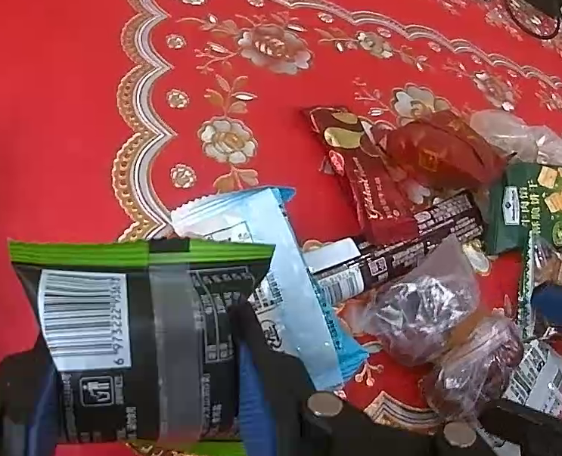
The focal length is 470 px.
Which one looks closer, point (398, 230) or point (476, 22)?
point (398, 230)

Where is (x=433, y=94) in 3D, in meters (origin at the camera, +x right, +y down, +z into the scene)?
(0.109, -0.087, 0.298)

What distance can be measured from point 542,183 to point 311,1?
195mm

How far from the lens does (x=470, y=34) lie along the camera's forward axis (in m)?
0.377

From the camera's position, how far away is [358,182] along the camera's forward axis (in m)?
0.211

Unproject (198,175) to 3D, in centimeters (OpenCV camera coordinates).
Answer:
(-3.5, -2.2, 19.7)

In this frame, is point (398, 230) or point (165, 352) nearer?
point (165, 352)

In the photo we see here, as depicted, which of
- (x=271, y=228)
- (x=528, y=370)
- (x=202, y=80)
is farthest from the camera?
(x=202, y=80)

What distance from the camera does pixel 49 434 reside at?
75mm

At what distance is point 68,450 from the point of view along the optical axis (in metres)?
0.128

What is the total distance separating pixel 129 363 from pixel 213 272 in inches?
1.17

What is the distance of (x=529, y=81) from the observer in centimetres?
38.2

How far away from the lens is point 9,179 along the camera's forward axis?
6.38 inches

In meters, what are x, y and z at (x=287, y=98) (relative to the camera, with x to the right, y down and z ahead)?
(0.005, -0.068, 0.240)

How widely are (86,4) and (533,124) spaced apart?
34.8 cm

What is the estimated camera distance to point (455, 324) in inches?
6.89

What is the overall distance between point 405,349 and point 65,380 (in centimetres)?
12.8

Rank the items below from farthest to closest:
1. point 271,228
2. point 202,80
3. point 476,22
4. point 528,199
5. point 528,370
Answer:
point 476,22 > point 528,199 > point 202,80 > point 528,370 > point 271,228

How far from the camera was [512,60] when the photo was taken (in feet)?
1.277

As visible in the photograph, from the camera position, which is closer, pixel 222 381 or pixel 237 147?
pixel 222 381

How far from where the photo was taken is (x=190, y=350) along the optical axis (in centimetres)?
9.4

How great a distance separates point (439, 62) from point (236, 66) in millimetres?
176

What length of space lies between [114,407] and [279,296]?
0.243 ft
